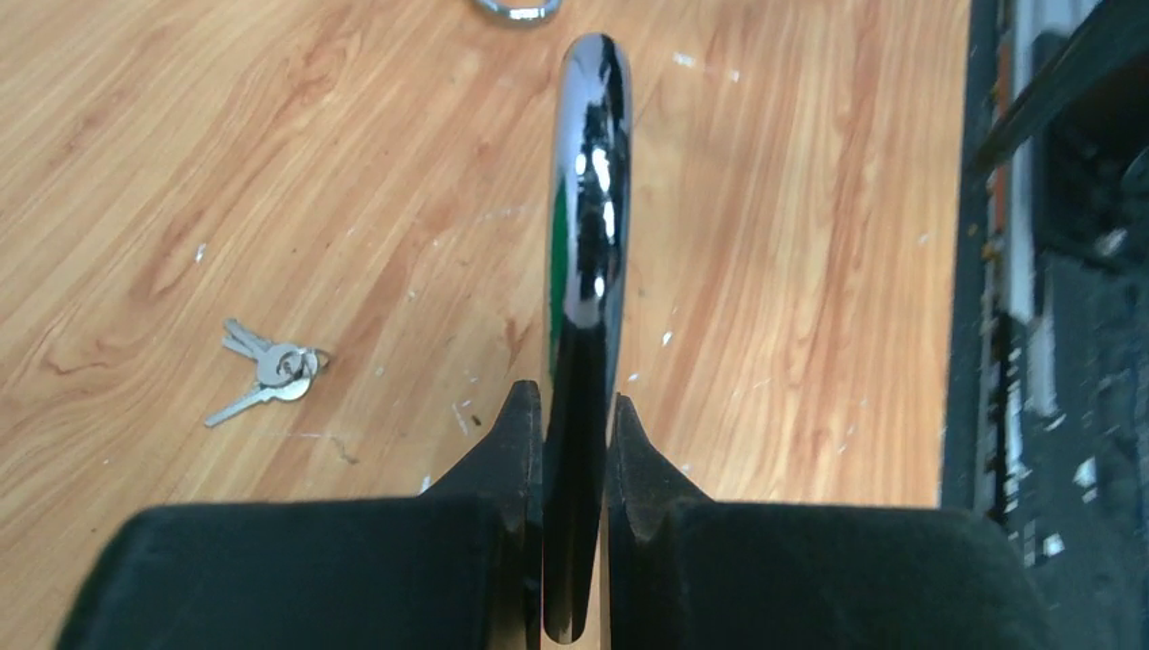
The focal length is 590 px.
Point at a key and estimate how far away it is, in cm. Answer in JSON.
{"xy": [293, 392], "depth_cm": 24.1}
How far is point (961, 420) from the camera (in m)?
0.288
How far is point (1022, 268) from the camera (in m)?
0.324
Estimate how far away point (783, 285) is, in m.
0.296
